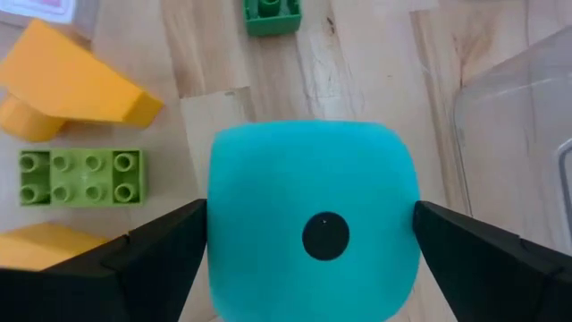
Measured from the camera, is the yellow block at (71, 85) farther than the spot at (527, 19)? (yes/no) No
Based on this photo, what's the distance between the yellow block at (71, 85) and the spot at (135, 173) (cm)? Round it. 5cm
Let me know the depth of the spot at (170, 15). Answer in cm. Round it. 18cm
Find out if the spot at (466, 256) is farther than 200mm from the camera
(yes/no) No
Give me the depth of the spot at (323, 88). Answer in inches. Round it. 7in
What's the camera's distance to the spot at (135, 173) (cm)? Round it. 16cm
